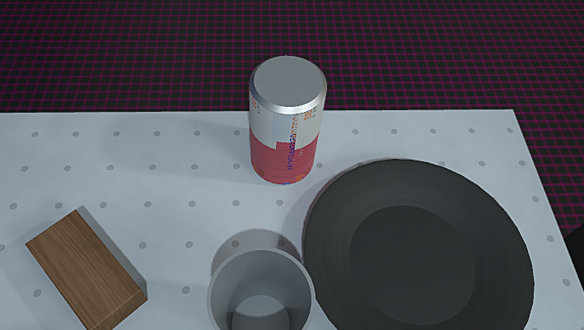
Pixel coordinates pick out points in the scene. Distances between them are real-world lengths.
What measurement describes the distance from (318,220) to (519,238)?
0.18 meters

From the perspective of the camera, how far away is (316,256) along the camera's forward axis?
427 millimetres

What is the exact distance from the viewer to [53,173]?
47.6 cm

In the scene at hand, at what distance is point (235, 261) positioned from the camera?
0.36 meters

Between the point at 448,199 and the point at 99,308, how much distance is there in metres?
0.33

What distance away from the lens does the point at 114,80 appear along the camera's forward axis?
154.5 cm

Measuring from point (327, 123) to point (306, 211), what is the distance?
0.11 m

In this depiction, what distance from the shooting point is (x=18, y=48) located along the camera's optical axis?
5.237ft

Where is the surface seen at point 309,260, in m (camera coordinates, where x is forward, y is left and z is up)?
(0.421, -0.015, -0.084)

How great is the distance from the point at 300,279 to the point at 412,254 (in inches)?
5.31

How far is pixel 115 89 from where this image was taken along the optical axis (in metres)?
1.52

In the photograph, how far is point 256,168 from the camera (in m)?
0.48

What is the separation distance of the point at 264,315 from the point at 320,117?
17.8cm

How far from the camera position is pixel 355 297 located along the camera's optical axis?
42.0cm

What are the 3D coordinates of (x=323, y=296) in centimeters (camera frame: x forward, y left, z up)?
(40.6, -2.6, -11.2)

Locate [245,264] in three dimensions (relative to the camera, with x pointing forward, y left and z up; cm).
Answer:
(37.5, 3.6, -7.9)

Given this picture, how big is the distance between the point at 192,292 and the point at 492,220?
28.8 cm

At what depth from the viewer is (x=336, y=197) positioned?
0.46m
